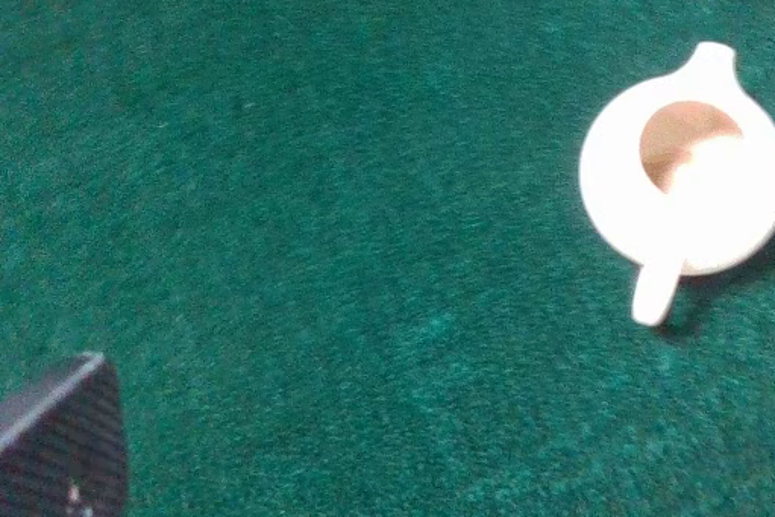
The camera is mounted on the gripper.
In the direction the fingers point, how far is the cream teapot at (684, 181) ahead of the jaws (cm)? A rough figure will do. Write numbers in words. Thirty centimetres.
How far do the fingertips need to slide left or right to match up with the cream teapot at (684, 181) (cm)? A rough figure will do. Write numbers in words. Right ten centimetres.
